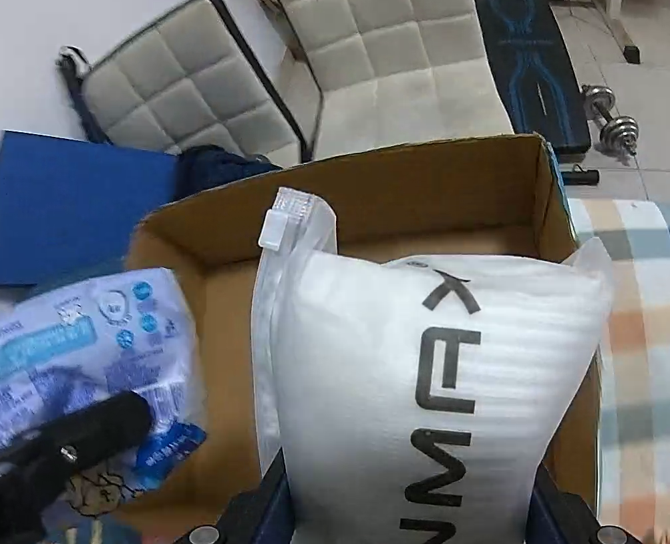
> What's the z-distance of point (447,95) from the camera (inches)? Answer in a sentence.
The range from the camera to point (447,95) is 31.7 in.
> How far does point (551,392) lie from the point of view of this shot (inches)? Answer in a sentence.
Looking through the camera, point (551,392) is about 3.1 in away.
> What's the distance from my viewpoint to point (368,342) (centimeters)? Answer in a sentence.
The range from the camera to point (368,342) is 8.6 cm.
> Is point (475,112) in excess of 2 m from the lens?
Nope
